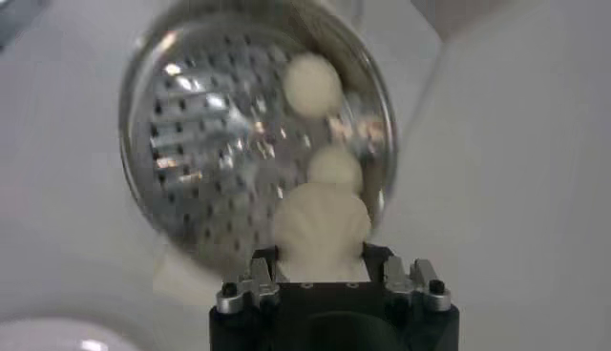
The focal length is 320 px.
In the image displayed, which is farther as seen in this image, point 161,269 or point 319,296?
point 161,269

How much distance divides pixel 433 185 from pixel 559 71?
37.4cm

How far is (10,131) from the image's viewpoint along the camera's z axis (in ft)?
1.252

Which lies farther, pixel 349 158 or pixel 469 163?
pixel 469 163

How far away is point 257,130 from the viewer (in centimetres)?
37.6

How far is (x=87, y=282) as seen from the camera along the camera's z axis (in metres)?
0.407

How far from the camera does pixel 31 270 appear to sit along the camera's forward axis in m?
0.382

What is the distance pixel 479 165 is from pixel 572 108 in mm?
252

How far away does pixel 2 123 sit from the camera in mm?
378

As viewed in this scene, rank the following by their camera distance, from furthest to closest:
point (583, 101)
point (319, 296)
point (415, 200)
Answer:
point (583, 101) → point (415, 200) → point (319, 296)

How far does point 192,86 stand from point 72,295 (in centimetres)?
31.1

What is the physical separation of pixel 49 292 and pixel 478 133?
0.772 metres

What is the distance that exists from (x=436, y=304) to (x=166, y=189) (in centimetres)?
27.4

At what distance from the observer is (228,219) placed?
35.3 centimetres

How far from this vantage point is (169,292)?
0.278 metres

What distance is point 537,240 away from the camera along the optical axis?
700 millimetres

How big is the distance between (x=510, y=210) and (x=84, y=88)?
0.805m

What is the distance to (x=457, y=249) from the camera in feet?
2.020

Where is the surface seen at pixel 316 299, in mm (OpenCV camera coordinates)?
(4, 58, 156)

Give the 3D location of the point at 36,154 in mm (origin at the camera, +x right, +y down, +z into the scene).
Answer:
(-341, -33, 391)

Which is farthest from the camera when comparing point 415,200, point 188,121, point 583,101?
point 583,101

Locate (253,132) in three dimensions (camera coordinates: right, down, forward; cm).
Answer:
(-6.5, -5.8, 37.3)

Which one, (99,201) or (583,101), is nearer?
(99,201)
